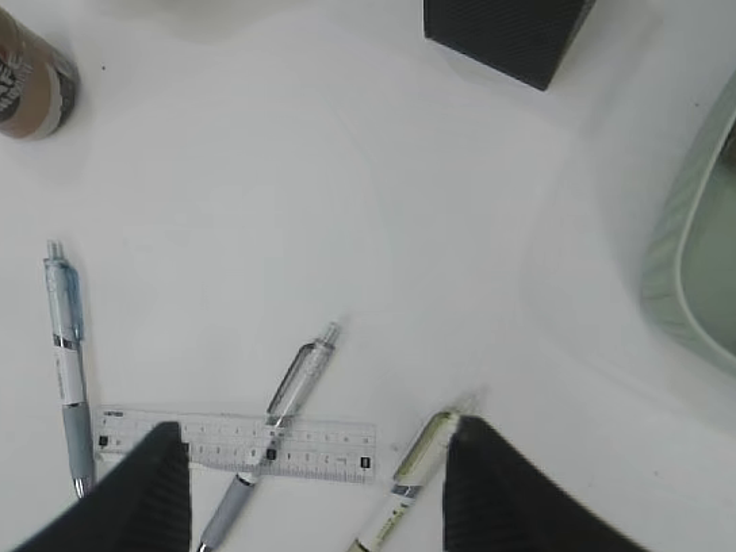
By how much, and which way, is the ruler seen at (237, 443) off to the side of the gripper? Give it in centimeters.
Left: 3.7 cm.
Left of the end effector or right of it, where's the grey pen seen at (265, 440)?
Left.
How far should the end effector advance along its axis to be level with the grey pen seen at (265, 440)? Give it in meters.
0.186 m.
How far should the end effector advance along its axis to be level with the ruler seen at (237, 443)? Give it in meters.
0.190 m.
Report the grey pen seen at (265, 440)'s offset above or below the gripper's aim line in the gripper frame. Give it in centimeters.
Down: 13.8 cm.
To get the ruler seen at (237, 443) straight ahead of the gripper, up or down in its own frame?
Down.
